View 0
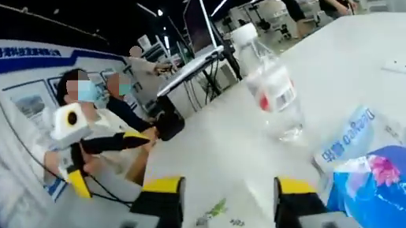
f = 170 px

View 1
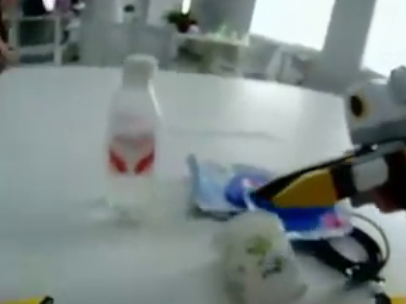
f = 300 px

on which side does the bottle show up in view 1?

left

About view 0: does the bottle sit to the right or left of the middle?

right

